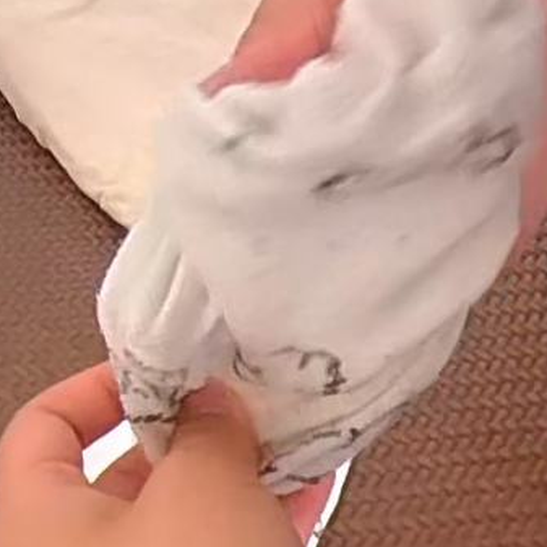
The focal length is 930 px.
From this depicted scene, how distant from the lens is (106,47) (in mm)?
462

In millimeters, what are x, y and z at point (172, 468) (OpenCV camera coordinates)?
(-19, 36, 171)

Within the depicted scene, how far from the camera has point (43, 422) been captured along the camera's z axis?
0.208m

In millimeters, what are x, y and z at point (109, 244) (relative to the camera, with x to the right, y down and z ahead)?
(-74, -13, 410)

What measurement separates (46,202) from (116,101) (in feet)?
0.196

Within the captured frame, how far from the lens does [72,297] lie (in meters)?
0.380

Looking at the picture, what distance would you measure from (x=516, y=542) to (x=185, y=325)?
0.600ft

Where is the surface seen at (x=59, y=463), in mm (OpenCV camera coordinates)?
(-46, 40, 194)

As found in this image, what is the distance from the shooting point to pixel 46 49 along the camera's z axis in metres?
0.454

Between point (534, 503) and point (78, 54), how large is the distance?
0.970ft

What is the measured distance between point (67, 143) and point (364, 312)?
0.293 metres

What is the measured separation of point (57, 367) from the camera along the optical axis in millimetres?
352

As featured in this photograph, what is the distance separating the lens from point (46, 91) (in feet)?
1.443

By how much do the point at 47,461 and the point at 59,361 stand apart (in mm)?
165

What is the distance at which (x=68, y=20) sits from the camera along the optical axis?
1.549 feet

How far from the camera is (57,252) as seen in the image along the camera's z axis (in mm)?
400

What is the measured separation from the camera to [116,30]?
1.555 ft
